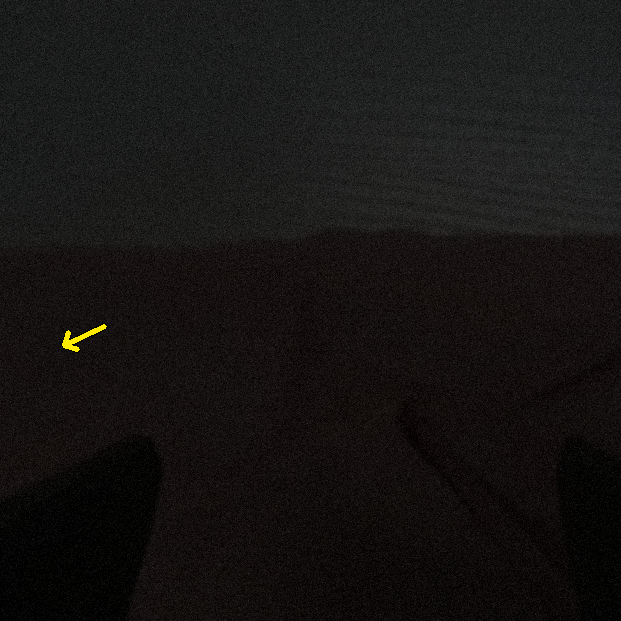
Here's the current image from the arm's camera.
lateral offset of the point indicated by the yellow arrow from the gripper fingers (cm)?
Left by 10.0 centimetres
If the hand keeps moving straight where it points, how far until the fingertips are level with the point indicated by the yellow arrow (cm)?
7.9 centimetres
